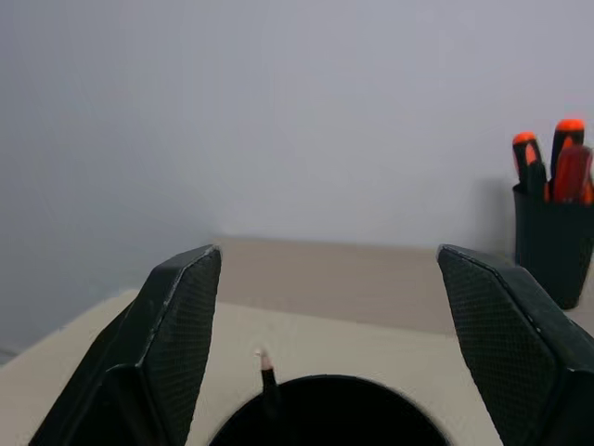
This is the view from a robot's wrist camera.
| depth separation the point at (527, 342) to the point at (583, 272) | 12.3 inches |
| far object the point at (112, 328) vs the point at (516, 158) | the point at (516, 158) |
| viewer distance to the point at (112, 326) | 2.6 inches |
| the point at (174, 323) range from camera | 2.7 inches |
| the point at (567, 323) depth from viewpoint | 2.4 inches |
